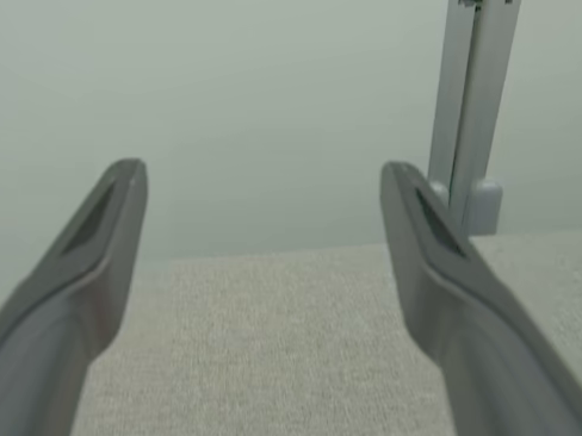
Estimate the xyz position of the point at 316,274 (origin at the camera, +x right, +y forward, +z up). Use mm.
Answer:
(18, 430, -40)

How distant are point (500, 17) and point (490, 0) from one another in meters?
0.023

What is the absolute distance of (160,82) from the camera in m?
0.631

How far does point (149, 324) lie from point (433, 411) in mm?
177

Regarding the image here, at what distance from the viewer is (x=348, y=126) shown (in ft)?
2.261

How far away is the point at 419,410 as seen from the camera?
0.325 metres

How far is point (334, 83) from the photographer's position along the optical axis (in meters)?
0.656

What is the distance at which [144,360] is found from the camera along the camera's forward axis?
0.355 m

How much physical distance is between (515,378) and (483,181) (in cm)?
72.5

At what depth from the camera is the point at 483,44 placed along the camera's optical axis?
65.4cm

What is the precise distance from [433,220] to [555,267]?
0.374 meters

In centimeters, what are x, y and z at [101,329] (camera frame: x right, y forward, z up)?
(-2.7, 8.5, -1.6)

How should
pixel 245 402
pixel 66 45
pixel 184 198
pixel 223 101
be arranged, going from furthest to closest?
pixel 184 198 > pixel 223 101 > pixel 66 45 > pixel 245 402

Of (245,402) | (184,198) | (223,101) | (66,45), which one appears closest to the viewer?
(245,402)

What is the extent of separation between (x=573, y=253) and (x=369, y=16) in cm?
31.9

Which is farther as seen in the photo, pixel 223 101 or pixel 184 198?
pixel 184 198

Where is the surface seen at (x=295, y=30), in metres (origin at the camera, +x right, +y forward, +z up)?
(0.005, 0.615, 0.204)

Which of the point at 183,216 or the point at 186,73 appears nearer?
the point at 186,73

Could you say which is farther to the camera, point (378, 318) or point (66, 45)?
point (66, 45)

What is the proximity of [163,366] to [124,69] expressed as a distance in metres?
0.381

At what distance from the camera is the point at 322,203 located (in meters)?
0.748

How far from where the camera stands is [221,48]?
24.25 inches

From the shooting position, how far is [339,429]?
316 mm
